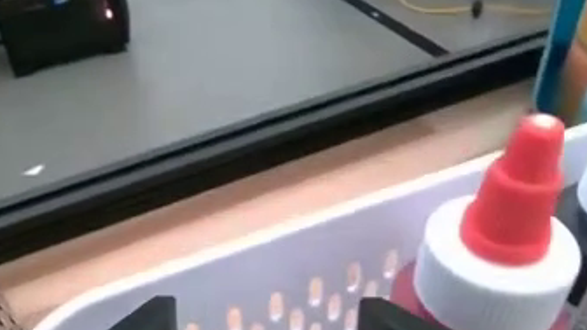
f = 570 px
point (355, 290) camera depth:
14.9 centimeters
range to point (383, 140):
30.4 centimeters
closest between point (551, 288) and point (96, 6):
point (551, 288)
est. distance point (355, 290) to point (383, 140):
16.4 centimeters
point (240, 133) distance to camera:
28.1 centimeters
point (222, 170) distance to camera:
27.1 centimeters
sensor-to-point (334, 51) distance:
219.0 centimeters
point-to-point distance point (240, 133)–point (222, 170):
2.2 centimeters
